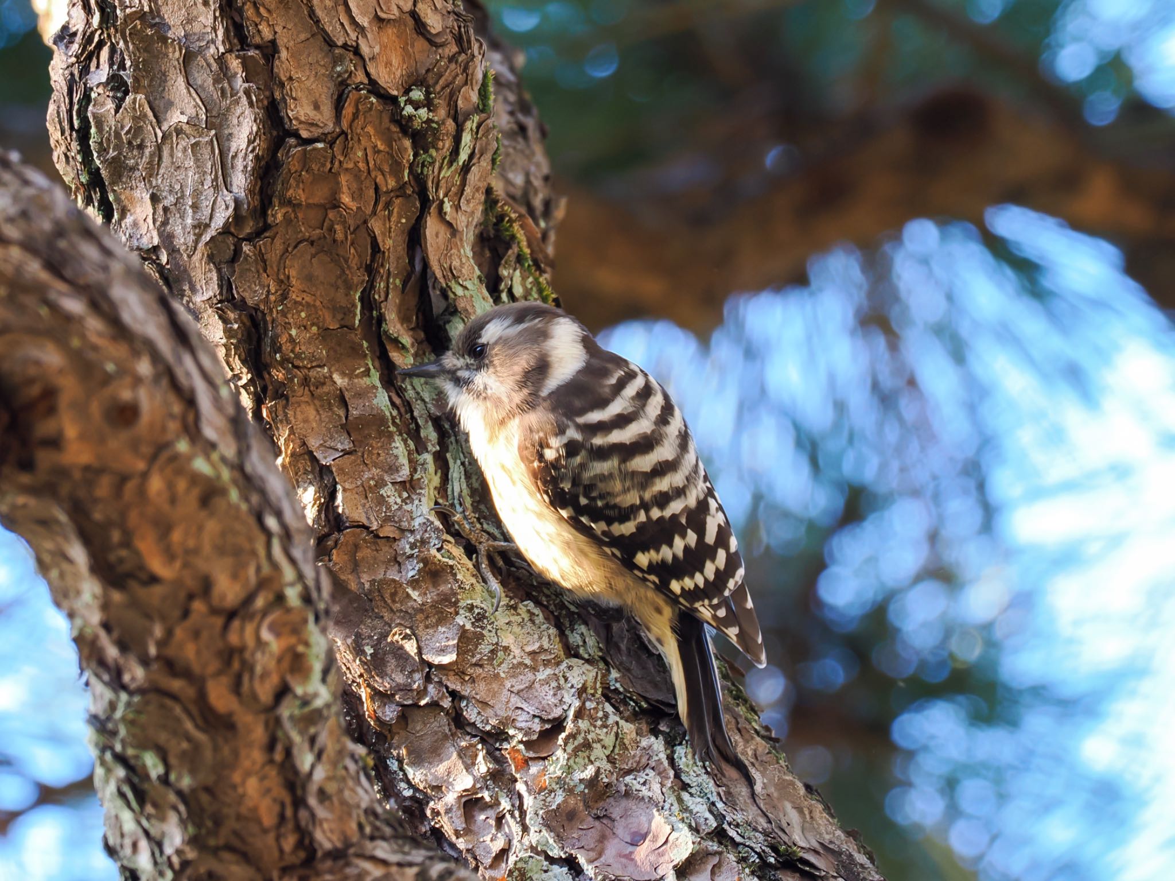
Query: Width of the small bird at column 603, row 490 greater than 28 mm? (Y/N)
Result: Y
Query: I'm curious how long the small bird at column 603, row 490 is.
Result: That's around 130 mm.
